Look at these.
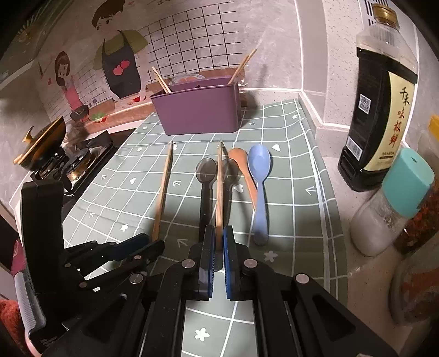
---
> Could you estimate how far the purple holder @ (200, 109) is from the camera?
~31.4 centimeters
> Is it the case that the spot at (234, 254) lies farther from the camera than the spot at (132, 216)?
No
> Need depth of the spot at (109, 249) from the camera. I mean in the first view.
~14.2 centimeters
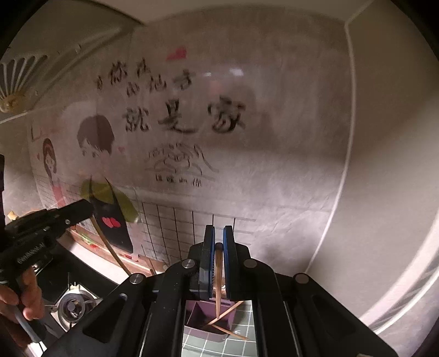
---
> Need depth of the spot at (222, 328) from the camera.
~29.4 centimeters
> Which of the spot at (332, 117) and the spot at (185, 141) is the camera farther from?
The spot at (185, 141)
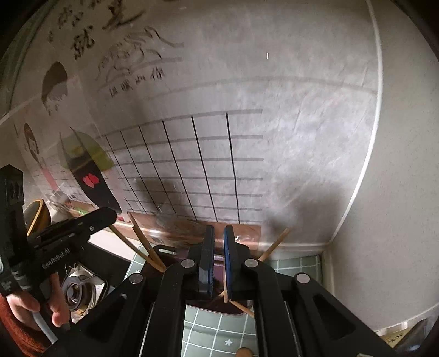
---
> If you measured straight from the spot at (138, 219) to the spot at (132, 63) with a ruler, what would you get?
~33.9 centimeters
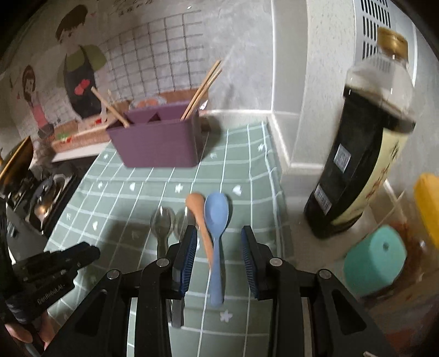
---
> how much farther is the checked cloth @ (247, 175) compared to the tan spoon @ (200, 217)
~5.3 centimeters
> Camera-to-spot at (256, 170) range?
~28.8 centimeters
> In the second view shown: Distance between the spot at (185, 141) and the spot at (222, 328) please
~41.4 centimeters
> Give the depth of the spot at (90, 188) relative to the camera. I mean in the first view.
~29.4 centimeters
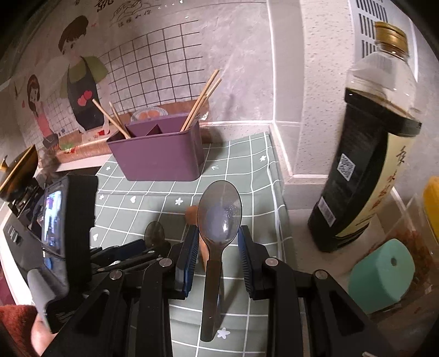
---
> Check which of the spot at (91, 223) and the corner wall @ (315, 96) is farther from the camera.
The corner wall @ (315, 96)
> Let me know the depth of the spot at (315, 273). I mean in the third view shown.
~26.3 centimeters
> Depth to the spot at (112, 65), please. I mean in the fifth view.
~28.3 centimeters
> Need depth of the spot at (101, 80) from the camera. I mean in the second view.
~25.0 centimeters
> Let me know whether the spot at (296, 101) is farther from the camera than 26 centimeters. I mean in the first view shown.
Yes
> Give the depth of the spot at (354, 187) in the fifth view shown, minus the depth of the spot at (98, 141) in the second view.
-19.7 centimeters
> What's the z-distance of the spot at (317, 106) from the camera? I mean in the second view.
~19.9 centimeters
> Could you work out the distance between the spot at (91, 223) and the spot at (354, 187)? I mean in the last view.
~21.3 centimeters
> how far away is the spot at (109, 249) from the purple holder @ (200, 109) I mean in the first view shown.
~29.0 centimeters
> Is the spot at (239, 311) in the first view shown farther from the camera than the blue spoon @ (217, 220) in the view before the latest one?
No
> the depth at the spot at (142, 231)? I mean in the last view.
~24.6 centimeters
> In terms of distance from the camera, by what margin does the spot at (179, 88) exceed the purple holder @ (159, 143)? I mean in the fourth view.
~6.0 centimeters
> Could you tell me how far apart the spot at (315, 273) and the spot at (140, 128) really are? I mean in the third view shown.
~39.7 centimeters
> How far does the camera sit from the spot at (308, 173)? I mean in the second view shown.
~24.3 centimeters
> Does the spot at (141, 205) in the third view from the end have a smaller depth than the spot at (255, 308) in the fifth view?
No
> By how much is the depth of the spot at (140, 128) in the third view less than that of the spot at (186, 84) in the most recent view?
11.9 centimeters
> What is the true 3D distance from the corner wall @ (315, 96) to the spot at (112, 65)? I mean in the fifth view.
~45.3 centimeters
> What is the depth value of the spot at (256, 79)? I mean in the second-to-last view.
~31.0 centimeters
